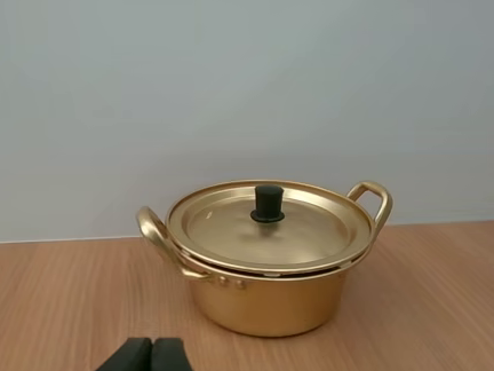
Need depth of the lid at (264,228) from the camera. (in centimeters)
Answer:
35.5 centimeters
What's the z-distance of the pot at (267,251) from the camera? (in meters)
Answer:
0.328 meters
